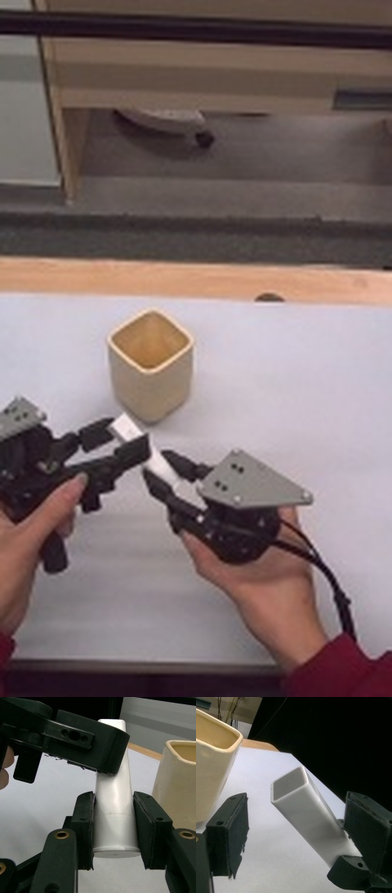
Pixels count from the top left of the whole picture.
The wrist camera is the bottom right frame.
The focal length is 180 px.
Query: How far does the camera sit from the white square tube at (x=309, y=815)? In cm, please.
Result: Approx. 8.9 centimeters
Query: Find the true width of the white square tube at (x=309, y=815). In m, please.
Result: Approx. 0.021 meters
